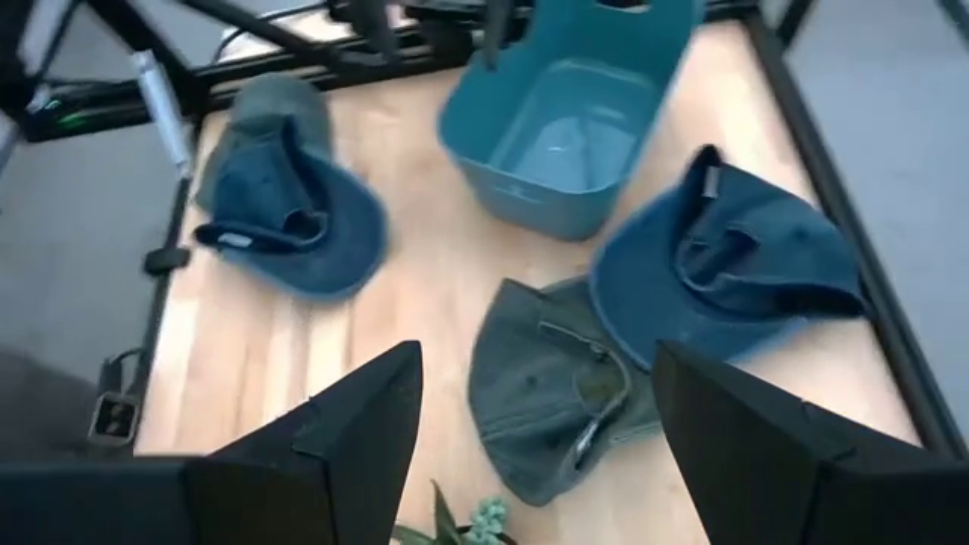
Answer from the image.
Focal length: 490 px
If someone viewed this photo upside down, would the grey-green hat seen at (560, 394) look lower than the blue hat seen at (724, 265) to them?
no

A curtain drawn sideways across the camera's view hides the grey-green hat seen at (560, 394) sooner than the blue hat seen at (724, 265). Was it drawn from the right or left?
left

Compared with the grey-green hat seen at (560, 394), which side edge of the frame is the blue hat seen at (724, 265) closer to, right or left?
right

